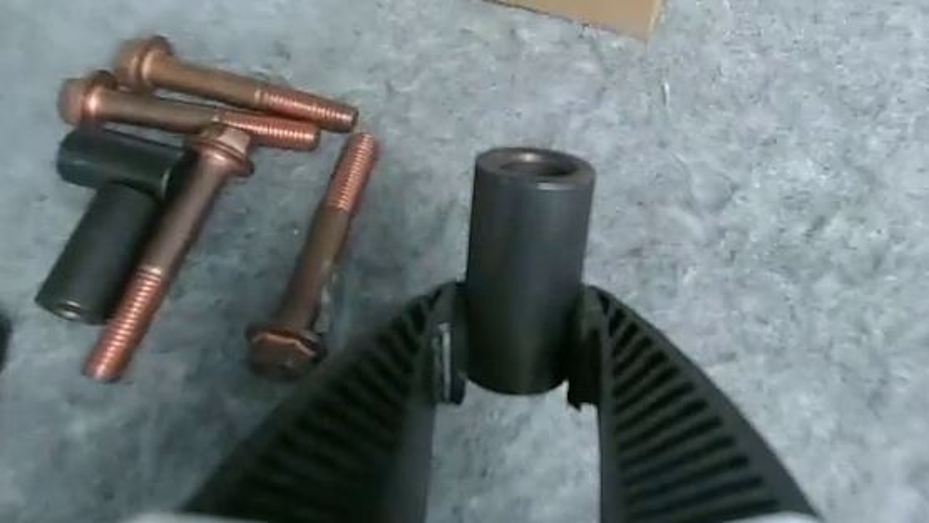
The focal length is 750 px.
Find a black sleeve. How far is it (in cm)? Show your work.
Location: (531, 264)
Edges: (512, 395), (537, 148)
Size in the image = sqrt((537 - 512)**2 + (395 - 148)**2) = 248 px
True size ~ 3.9 cm
Depth = focal length * true size / size in the image = 750 * 3.9 / 248 = 11.8 cm
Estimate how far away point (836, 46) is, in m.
0.264
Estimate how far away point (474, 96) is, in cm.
24.4
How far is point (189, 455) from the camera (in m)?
0.181
